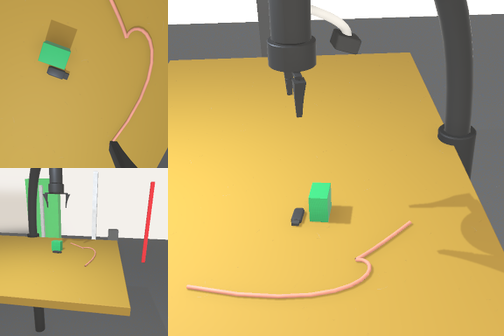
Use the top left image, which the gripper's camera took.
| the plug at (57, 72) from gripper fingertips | 22.8 centimetres |
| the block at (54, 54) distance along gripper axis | 18.2 centimetres |
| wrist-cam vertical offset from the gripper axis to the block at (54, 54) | 4.5 centimetres up |
